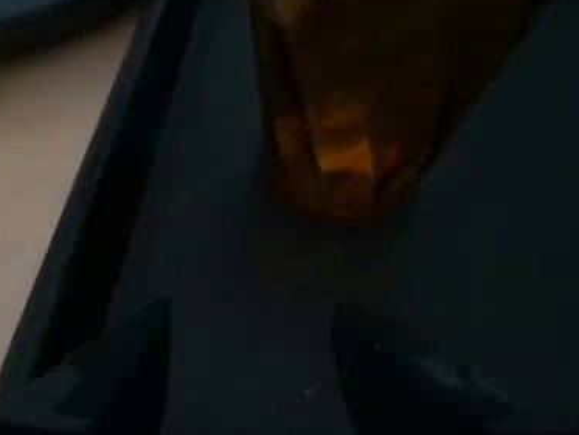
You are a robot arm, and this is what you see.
1. Between point (463, 334) and point (309, 341), how far is it, in centimeters? Digits only.
5.4
2. Can you tell how far point (233, 191) is from the camera, in centimeters? Digits only.
21.1
3. Compare the depth of point (291, 13) and point (309, 341); which is closer to the camera?
point (291, 13)
4. Estimate depth: point (3, 156). (Unit: centimeters) Digits only.
21.3
5. what is distance of point (419, 196) to the camera
(Unit: centimeters) Digits only.
21.8
6. Report the depth value at point (463, 334). (Unit: centimeters) Digits only.
18.4
